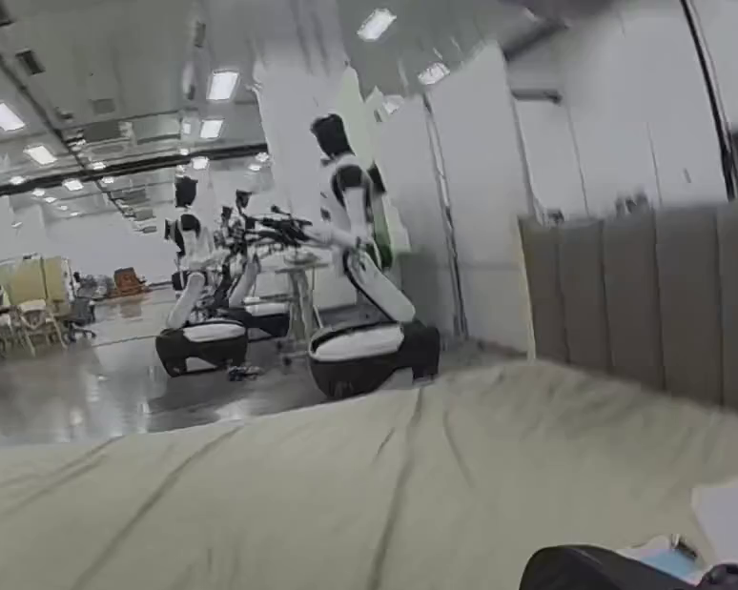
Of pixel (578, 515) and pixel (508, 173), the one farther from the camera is pixel (508, 173).
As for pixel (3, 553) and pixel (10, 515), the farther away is pixel (10, 515).
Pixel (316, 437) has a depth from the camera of 1.070 m.
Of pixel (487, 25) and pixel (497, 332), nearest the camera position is pixel (497, 332).
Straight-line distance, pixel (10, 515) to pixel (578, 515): 0.857 m.
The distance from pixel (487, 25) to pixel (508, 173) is 7.919 m.
